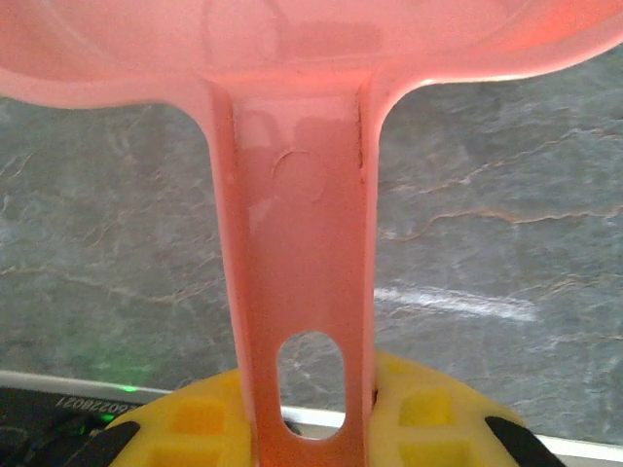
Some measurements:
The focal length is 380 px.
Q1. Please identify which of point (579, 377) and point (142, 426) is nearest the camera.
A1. Point (142, 426) is closer to the camera.

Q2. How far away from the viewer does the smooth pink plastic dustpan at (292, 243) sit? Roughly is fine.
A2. Somewhere near 3 in.

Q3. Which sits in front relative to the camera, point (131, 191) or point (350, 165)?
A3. Point (350, 165) is closer.

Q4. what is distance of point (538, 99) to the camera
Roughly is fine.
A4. Approximately 6 in.

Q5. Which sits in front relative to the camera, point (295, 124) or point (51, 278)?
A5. It's point (295, 124).

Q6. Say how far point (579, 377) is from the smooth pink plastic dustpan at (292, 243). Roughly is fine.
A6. I'd say 8 in.

